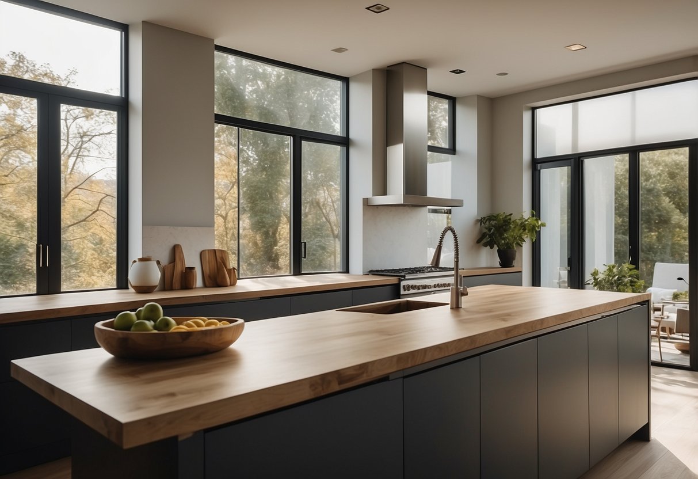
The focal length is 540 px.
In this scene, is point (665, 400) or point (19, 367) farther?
point (665, 400)

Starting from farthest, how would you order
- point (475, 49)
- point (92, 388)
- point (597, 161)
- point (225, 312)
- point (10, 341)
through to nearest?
1. point (597, 161)
2. point (475, 49)
3. point (225, 312)
4. point (10, 341)
5. point (92, 388)

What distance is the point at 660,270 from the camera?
5270 mm

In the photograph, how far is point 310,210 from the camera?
208 inches

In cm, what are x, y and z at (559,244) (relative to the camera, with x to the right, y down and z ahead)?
(240, 6, 616)

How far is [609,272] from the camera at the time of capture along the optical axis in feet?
17.6

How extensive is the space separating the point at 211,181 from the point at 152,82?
2.76 feet

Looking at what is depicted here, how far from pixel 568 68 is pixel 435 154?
5.58 ft

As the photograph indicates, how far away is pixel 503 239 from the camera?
6.16 m

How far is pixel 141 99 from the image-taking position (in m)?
3.90

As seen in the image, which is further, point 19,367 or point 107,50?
point 107,50

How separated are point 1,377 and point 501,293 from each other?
2.84m

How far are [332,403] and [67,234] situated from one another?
3.00m

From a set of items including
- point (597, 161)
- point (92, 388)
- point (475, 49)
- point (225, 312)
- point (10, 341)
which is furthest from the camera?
point (597, 161)

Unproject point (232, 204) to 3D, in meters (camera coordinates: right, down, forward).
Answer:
(-1.00, -0.30, 4.62)

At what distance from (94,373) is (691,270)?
5321 millimetres

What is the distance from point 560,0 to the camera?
12.0 feet

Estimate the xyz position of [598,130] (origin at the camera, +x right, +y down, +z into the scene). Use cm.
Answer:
(268, -117, 579)

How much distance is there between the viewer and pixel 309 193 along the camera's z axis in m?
5.28

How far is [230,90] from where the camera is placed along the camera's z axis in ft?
15.3

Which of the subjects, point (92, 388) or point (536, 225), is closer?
point (92, 388)

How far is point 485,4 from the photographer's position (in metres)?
3.73

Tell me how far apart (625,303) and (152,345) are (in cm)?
268
